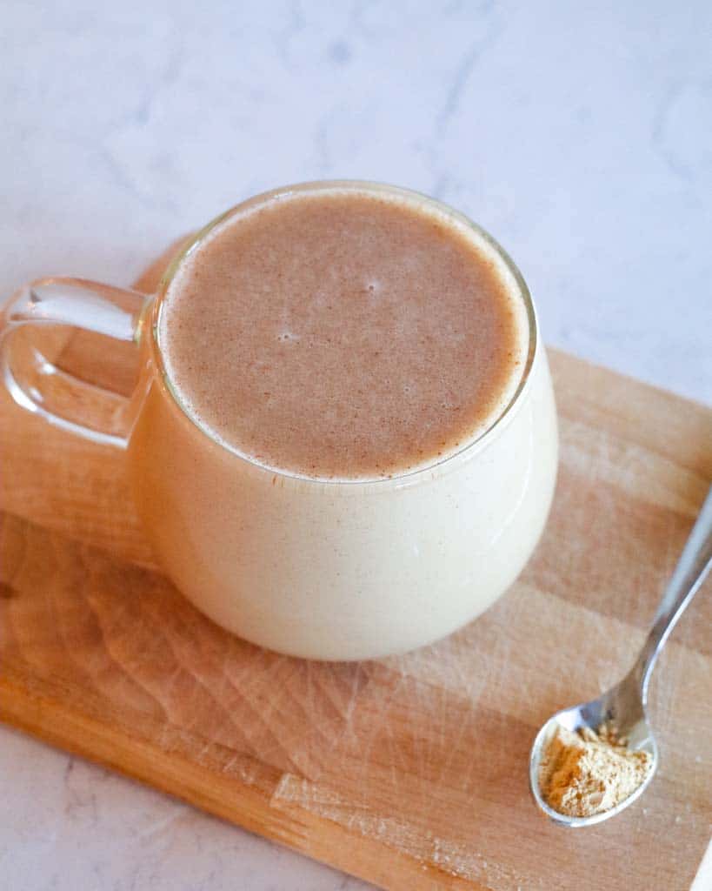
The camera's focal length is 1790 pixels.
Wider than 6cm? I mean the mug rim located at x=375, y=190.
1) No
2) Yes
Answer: 2) Yes
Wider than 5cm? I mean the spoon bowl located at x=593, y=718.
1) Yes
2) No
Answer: 2) No
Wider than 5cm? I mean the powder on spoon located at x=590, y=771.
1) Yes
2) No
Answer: 2) No
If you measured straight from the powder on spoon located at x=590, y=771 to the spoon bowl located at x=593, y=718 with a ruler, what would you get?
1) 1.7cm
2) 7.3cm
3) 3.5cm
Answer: 1) 1.7cm
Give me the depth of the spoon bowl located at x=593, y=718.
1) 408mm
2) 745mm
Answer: 1) 408mm
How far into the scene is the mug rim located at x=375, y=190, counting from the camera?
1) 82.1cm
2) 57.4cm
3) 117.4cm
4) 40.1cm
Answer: 4) 40.1cm
